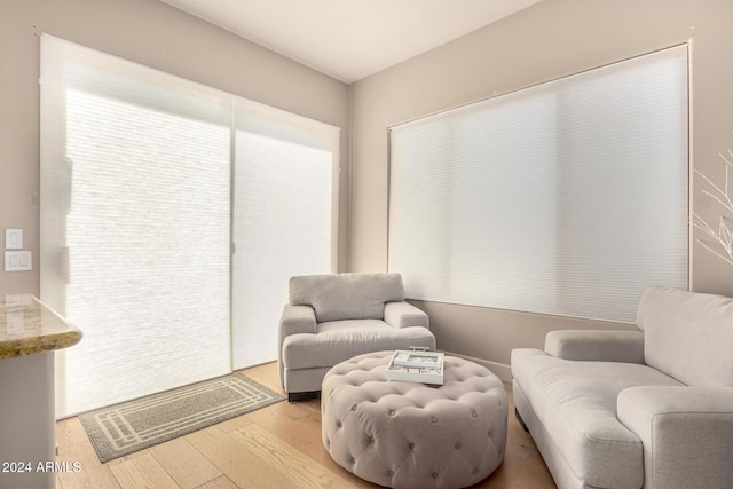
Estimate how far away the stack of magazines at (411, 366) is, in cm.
190.8
